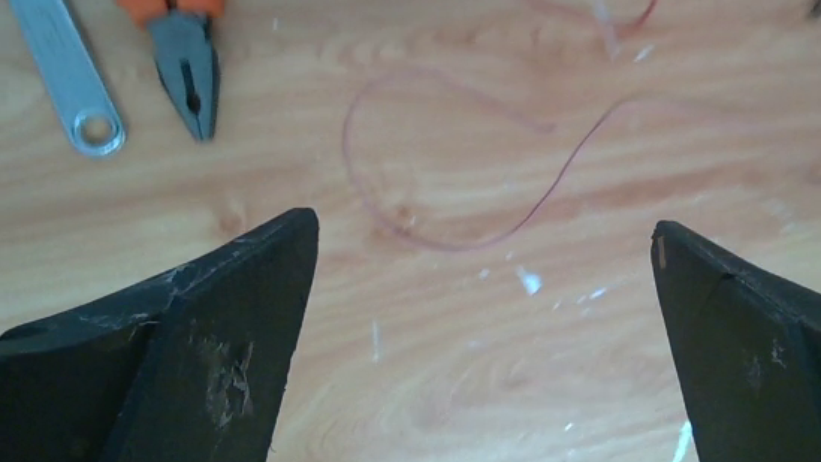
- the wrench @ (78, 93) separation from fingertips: 10.3 in
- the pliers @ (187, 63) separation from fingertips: 8.9 in
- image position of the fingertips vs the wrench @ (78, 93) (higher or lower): lower
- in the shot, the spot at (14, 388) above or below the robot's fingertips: below
